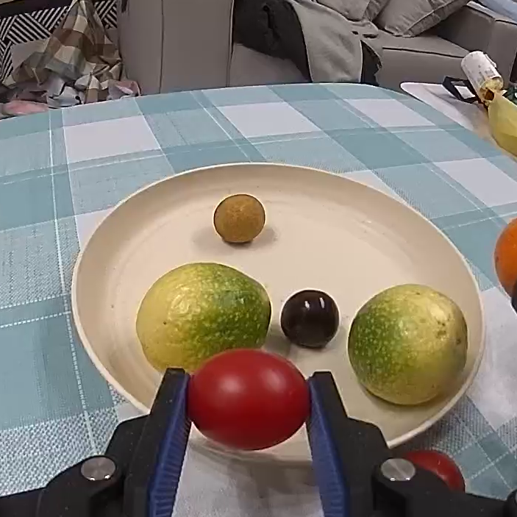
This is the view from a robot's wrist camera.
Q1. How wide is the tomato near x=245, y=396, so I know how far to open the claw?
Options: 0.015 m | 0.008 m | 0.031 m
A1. 0.031 m

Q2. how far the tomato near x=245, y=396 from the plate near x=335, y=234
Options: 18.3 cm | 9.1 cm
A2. 18.3 cm

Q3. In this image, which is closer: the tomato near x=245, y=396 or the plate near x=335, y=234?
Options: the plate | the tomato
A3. the tomato

